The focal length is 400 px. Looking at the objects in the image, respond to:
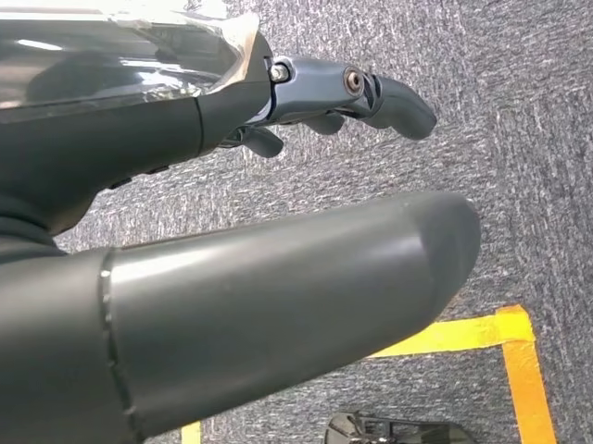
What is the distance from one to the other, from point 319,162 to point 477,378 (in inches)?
8.85

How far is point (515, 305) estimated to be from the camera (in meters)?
0.28

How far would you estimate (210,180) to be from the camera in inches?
16.45

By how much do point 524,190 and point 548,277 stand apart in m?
0.07

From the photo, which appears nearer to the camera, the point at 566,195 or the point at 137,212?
the point at 566,195

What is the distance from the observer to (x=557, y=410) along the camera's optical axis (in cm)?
25.7

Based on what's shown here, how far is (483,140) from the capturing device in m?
0.32

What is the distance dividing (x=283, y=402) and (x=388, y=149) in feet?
0.78

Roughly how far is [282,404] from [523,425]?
0.19m

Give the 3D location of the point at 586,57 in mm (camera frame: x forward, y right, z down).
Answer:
(296, 231, -132)

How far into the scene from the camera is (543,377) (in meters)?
0.26

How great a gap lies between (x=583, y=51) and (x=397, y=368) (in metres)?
0.29

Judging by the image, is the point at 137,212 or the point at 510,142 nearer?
the point at 510,142

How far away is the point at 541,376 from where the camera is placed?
265mm

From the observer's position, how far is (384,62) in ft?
1.21

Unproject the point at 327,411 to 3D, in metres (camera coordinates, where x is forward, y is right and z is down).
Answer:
(0.321, 0.026, 0.154)

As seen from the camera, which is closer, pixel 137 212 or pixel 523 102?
pixel 523 102

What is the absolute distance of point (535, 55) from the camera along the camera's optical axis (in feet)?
1.03

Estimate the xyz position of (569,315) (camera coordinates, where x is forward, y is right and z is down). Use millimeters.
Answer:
(266, 196, 67)

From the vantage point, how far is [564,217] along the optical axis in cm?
28.0

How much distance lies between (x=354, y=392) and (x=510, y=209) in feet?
0.63
